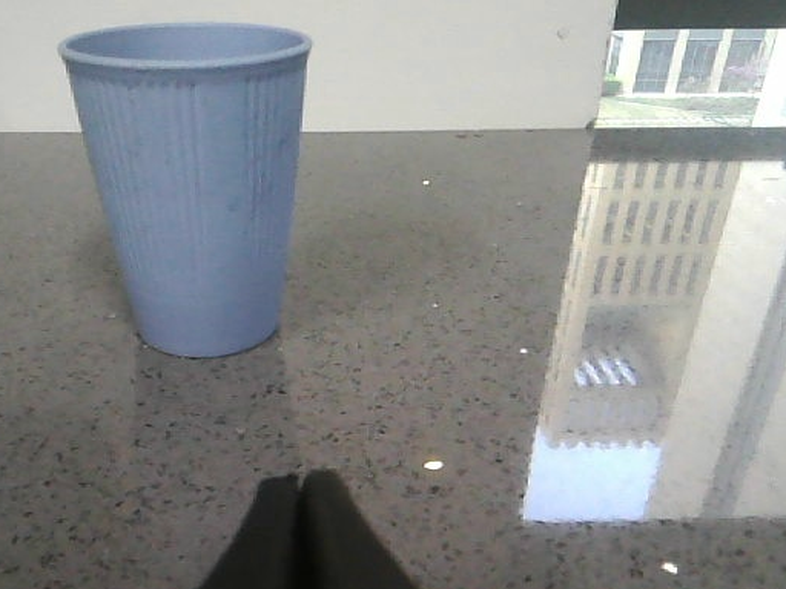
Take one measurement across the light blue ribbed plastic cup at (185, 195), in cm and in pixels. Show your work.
Actual span ≈ 12.4 cm
Opposite edges: (185, 23), (185, 355)
Span in pixels = 355 - 23 = 332 px
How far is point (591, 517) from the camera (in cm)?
20.7
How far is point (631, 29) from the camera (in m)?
0.585
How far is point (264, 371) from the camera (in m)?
0.271
